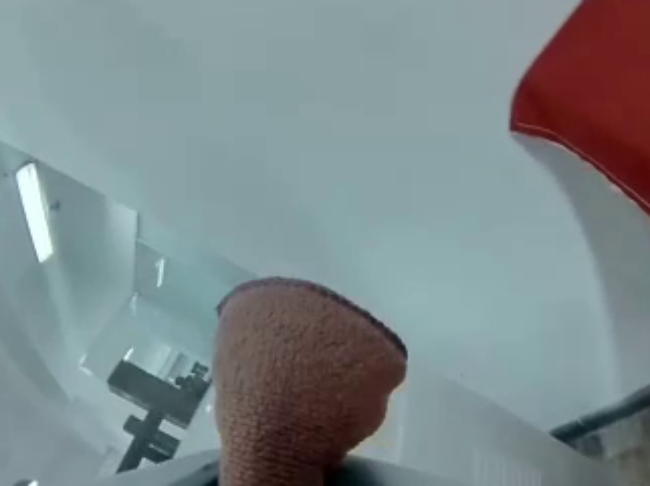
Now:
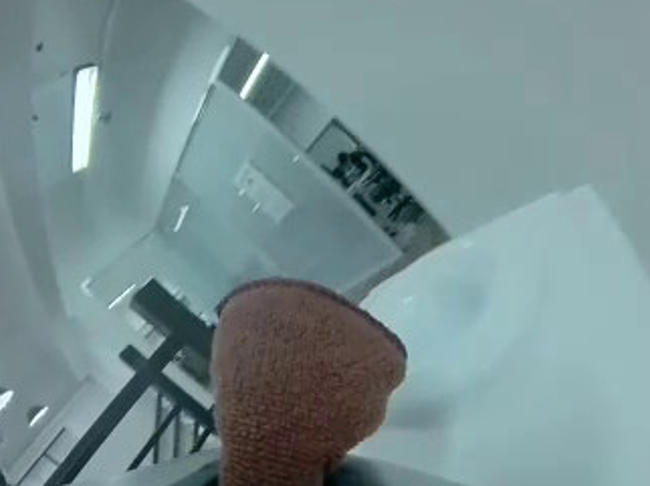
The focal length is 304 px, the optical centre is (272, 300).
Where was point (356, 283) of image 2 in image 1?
hidden
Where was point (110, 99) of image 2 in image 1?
[54, 189]
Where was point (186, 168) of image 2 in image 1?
[146, 230]
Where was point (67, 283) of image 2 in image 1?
[60, 367]
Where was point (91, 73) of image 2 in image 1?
[30, 170]
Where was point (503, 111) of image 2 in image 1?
[298, 189]
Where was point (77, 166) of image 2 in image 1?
[43, 255]
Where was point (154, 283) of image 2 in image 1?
[127, 363]
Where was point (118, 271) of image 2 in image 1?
[109, 341]
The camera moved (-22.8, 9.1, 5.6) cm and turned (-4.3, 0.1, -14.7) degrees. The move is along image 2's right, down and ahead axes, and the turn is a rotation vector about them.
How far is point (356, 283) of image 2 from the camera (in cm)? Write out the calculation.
In image 1: hidden, so can't triangulate
Depth ≈ 318.0 cm
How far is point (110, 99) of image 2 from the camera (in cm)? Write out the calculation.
In image 1: (54, 189)
Lens distortion: too large to triangulate
Depth ≈ 252.3 cm
